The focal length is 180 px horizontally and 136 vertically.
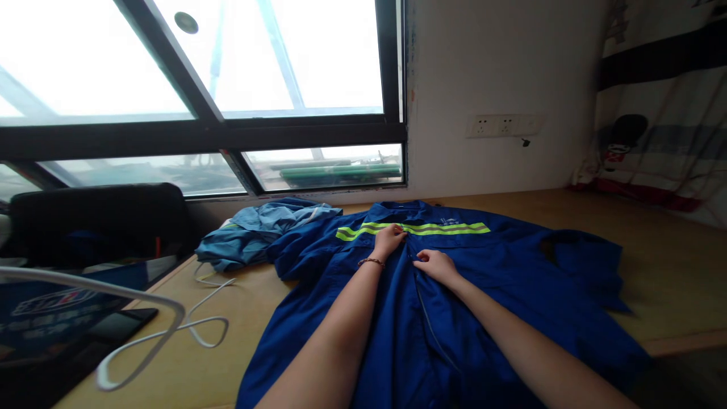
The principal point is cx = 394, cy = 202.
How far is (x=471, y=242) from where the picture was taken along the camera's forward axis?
46.1 cm

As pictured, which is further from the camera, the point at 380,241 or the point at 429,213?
the point at 429,213

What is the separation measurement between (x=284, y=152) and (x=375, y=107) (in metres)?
0.988

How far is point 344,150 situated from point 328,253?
1057 mm

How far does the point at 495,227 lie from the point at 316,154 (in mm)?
1246

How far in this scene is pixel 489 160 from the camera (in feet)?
2.231

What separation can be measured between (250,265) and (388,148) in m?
1.002

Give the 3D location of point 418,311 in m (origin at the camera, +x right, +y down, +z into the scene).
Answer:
(0.039, 0.231, 0.282)

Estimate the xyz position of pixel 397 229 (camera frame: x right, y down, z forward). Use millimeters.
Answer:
(10, 102, 499)

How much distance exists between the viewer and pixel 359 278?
0.994 feet

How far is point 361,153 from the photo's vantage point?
1.242m

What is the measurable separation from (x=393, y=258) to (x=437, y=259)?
10.0 cm

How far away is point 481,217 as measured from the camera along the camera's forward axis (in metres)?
0.572

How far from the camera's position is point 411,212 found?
0.613 meters

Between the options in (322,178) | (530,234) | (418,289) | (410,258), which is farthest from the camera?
(322,178)

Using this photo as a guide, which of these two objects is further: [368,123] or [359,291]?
[368,123]

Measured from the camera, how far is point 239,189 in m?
0.721

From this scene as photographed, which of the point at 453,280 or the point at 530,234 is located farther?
the point at 530,234

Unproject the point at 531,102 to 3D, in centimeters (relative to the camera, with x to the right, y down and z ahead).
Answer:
(43.7, -41.8, 56.1)

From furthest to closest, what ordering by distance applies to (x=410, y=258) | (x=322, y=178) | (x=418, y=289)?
(x=322, y=178), (x=410, y=258), (x=418, y=289)

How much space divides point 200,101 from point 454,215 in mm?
845

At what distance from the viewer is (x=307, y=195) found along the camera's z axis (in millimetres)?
693

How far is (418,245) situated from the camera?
0.457 m
